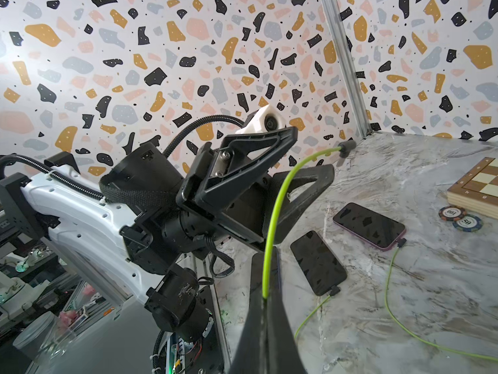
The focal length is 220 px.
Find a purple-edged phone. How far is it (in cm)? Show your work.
Location: (379, 230)
Edges: (339, 211), (398, 240)
Size in the image = √((398 − 339)² + (240 − 211)²) = 66 px
Physical size ≈ 14.4 cm
Depth = focal length × physical size ÷ size in the image = 220 × 14.4 ÷ 66 = 48.0 cm
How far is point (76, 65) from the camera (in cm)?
55.6
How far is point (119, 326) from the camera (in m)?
0.600
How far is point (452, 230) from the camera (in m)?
0.391
